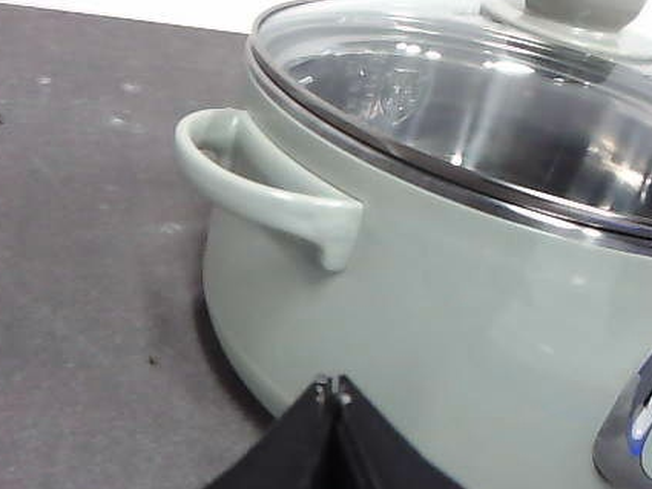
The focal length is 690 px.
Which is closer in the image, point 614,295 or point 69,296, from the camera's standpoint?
point 614,295

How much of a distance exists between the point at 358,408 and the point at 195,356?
0.689 ft

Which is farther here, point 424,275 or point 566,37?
point 566,37

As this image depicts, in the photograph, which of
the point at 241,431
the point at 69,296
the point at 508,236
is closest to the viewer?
the point at 508,236

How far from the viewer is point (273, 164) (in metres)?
0.20

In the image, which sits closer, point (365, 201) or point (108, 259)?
point (365, 201)

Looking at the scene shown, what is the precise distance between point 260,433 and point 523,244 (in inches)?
5.91

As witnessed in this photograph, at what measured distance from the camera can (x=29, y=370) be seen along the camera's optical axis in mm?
287

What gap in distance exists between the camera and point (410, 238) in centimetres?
19.2

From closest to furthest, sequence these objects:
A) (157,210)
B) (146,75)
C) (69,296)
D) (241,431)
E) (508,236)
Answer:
(508,236) < (241,431) < (69,296) < (157,210) < (146,75)

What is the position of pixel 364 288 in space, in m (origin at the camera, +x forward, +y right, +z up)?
(0.206, 0.011, -0.013)

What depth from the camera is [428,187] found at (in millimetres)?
180

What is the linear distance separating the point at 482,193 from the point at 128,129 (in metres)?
0.37

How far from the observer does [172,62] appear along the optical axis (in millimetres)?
627

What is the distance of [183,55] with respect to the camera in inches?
25.45

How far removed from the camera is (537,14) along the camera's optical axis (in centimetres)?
24.3

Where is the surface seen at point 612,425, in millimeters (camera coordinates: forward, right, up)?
(212, 88, -56)

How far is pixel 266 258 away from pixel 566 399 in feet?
0.34

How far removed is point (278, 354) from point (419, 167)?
0.09 metres

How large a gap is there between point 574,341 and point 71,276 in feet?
0.81

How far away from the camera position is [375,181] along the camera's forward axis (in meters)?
0.18

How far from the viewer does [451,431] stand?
21.5cm

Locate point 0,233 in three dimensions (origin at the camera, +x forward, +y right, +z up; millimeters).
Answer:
(363, -168, 5)
